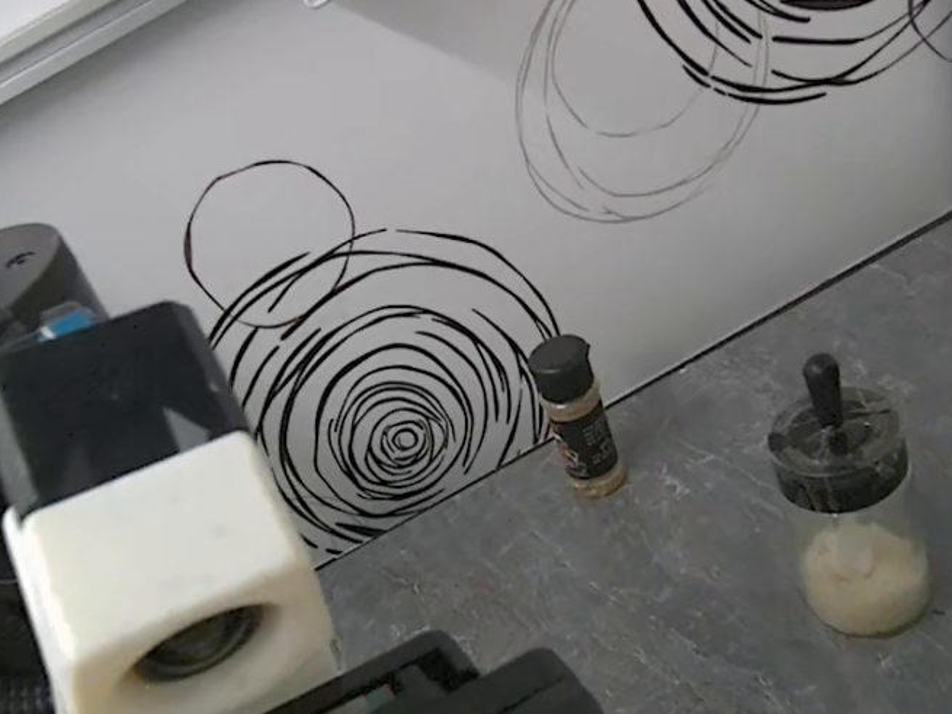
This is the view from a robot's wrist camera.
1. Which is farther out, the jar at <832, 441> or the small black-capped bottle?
small black-capped bottle
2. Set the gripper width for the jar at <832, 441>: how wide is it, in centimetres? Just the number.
5.2
